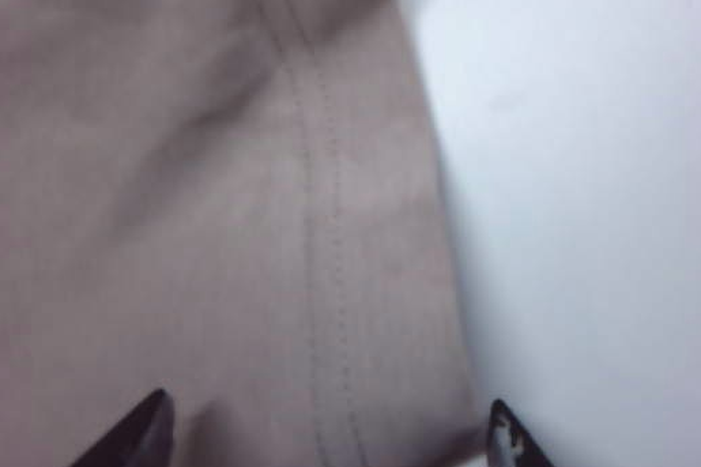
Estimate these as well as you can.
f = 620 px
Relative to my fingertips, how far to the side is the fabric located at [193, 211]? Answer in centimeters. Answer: 3 left
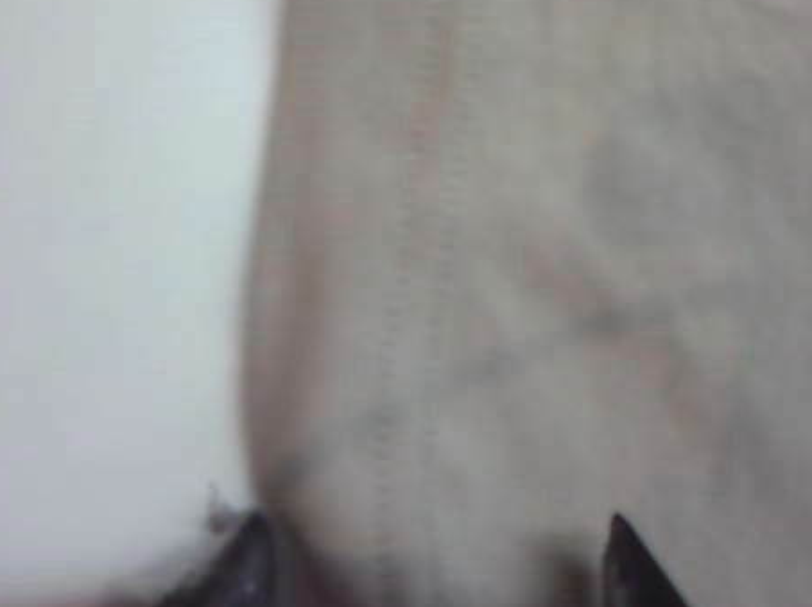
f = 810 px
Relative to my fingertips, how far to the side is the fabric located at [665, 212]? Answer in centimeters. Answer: 3 right
